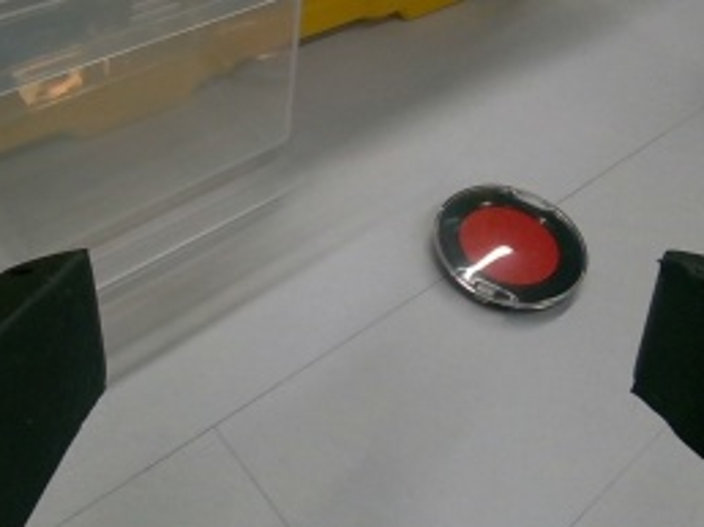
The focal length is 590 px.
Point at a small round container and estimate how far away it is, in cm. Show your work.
Pixel: (508, 238)
Edge pixels: (437, 248), (585, 248)
Apparent size = 585 - 437 = 148 px
Actual size: about 6.1 cm
Depth = focal length * actual size / apparent size = 590 * 6.1 / 148 = 24.3 cm
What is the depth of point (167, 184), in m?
0.244
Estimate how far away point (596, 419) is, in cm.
20.4
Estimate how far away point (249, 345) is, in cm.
20.5
